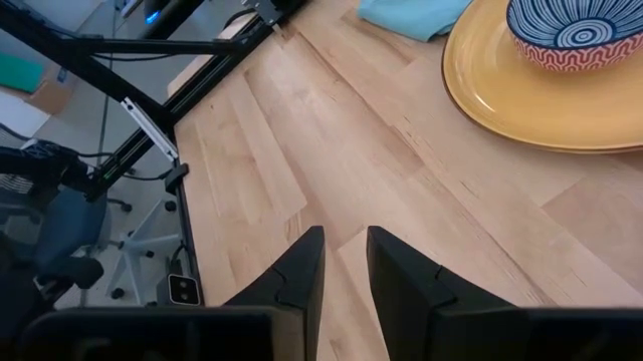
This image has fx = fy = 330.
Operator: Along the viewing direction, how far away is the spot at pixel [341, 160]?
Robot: 42.6 centimetres
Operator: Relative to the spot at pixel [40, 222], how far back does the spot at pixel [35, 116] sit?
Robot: 254.6 centimetres
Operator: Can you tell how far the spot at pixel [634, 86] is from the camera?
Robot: 27.8 centimetres
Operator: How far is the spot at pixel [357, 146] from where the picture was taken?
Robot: 42.2 centimetres
